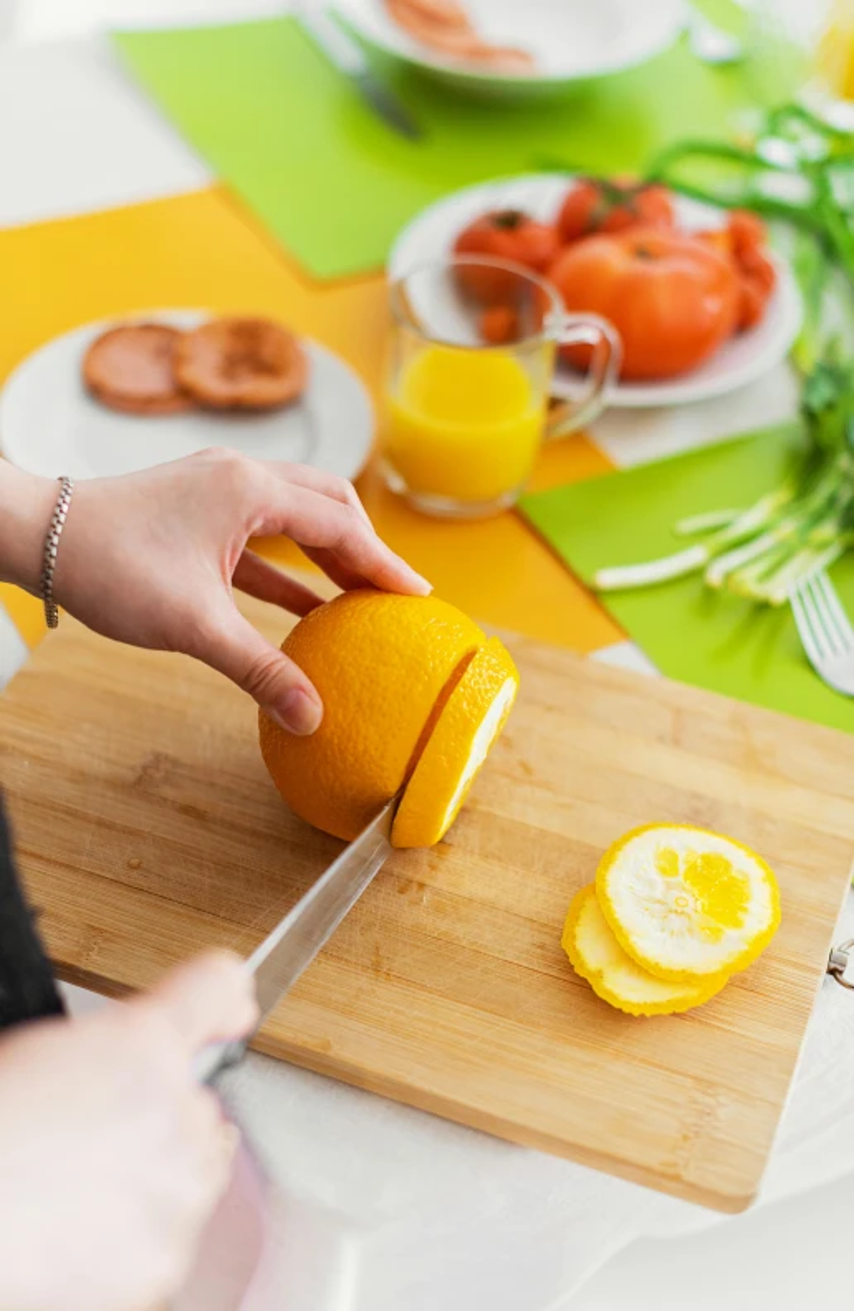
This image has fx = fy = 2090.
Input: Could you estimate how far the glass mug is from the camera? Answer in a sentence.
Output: The glass mug has a depth from the camera of 35.6 in.
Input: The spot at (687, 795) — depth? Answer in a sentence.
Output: Seen from the camera, the spot at (687, 795) lies at a depth of 31.4 in.
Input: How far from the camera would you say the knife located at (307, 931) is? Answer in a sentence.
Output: In camera coordinates, the knife located at (307, 931) has a depth of 28.2 in.
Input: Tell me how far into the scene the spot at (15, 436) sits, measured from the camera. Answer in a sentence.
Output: Looking through the camera, the spot at (15, 436) is about 35.9 in away.
